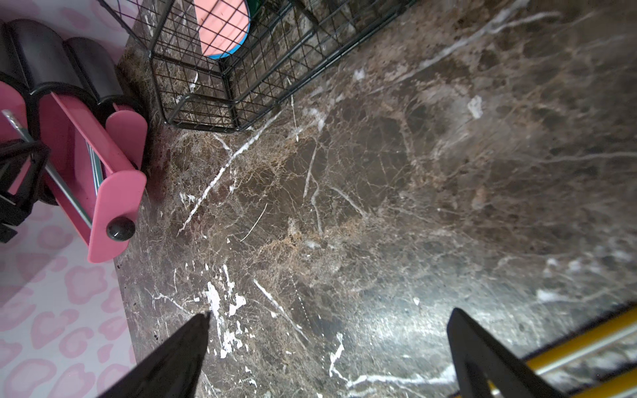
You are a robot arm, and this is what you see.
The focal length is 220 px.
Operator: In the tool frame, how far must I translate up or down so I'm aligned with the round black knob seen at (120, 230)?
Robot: Down 8.3 cm
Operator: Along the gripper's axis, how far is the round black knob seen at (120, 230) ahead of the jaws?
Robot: 19.2 cm
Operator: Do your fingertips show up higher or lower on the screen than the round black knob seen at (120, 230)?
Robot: Lower
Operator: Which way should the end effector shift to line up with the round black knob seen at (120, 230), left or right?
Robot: Left
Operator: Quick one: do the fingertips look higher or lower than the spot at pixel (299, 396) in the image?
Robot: Higher
